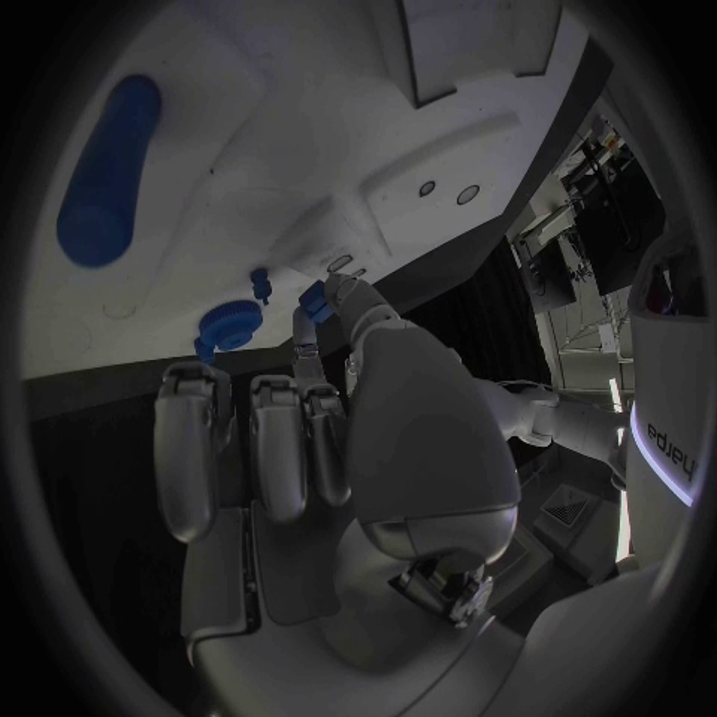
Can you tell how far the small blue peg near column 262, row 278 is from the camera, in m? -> 0.132 metres.
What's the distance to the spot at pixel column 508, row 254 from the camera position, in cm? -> 105.4 centimetres.
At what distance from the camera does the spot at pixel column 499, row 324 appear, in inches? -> 40.8 inches.
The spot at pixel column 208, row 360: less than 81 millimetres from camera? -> No.
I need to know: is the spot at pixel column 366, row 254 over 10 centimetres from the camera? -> Yes.
